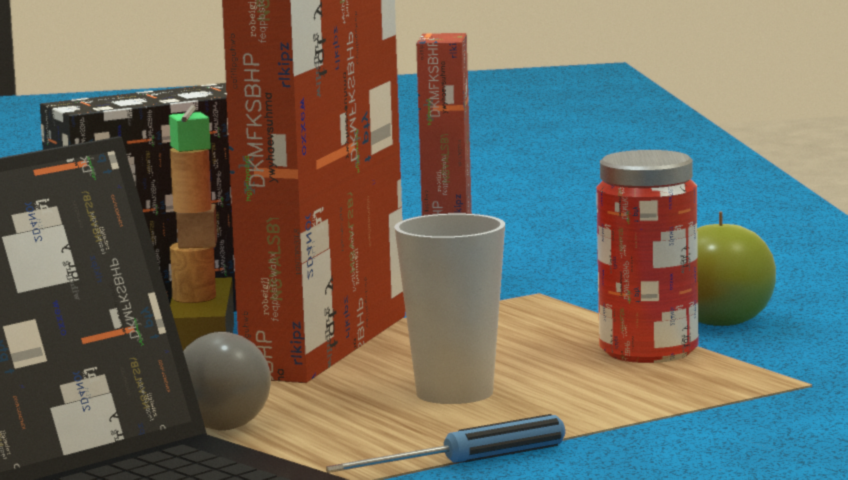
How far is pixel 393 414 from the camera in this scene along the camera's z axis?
1777 millimetres

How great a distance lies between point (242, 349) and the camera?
173.3cm

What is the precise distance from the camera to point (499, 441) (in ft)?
5.480

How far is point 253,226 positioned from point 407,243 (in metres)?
0.126

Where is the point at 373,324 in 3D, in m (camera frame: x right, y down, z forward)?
(-0.036, 0.061, 1.966)

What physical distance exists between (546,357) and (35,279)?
408 mm

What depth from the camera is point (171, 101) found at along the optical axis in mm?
2016

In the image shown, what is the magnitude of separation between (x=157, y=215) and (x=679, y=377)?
42.5cm

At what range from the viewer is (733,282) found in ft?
6.357

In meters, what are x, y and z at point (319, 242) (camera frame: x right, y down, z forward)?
(-0.071, 0.002, 1.864)

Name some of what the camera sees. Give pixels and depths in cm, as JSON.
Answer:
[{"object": "cylinder", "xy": [192, 274], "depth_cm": 193.5}, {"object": "box", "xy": [444, 123], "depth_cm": 210.5}]

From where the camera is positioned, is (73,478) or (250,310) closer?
(73,478)

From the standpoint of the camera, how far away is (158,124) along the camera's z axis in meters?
2.007

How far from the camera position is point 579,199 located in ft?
7.953

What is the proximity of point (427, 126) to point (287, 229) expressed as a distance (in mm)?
298

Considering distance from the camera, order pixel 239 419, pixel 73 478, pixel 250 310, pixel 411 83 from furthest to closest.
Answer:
pixel 411 83, pixel 250 310, pixel 239 419, pixel 73 478

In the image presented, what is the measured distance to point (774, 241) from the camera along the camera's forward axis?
2238 millimetres

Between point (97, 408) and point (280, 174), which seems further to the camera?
point (280, 174)
